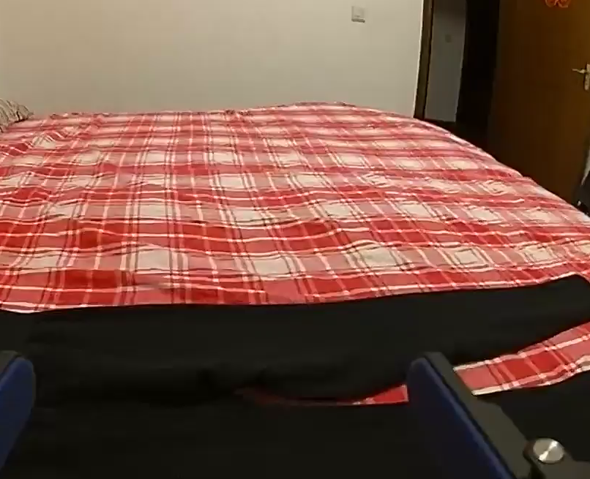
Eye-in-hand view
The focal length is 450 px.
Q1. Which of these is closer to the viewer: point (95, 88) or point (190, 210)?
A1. Point (190, 210)

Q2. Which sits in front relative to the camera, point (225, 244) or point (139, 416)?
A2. Point (139, 416)

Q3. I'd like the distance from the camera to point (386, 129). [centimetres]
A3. Approx. 146.3 cm

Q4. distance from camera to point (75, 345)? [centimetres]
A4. Approx. 40.4 cm

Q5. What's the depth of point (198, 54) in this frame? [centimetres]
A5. Approx. 223.8 cm

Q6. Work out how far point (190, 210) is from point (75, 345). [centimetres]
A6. Approx. 38.6 cm

